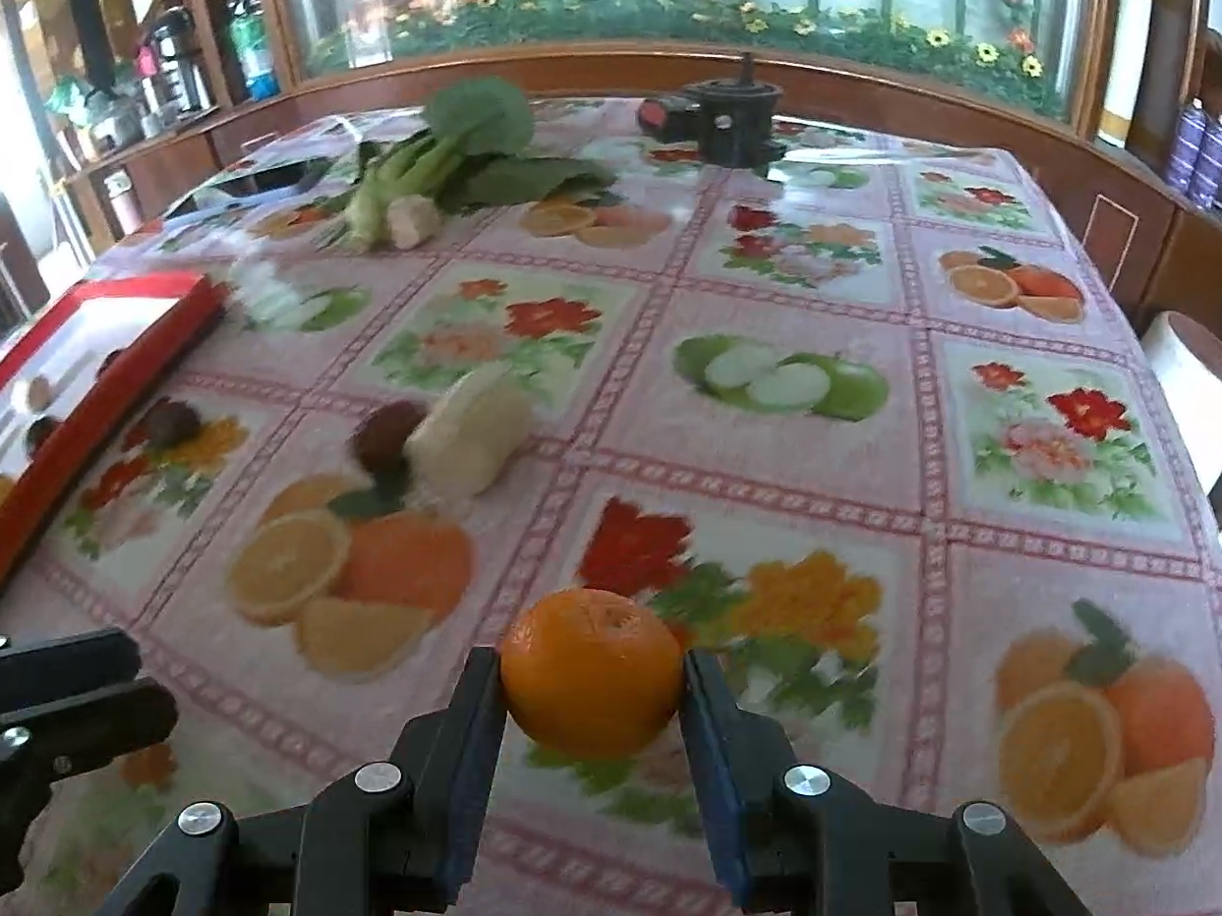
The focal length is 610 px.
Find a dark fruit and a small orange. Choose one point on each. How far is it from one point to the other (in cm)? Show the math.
Dark fruit: at (379, 436), depth ≈ 19.4 cm
Small orange: at (592, 667), depth ≈ 10.3 cm
Difference across the image ≈ 8.7 cm
Depth difference = 19.4 − 10.3 = 9.1 cm
Total distance = √(difference across the image² + depth difference²) = √(8.7² + 9.1²) = 12.6 cm
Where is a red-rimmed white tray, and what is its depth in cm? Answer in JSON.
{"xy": [106, 321], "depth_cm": 31.9}
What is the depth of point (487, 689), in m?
0.103
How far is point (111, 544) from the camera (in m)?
0.192
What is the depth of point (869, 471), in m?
0.187
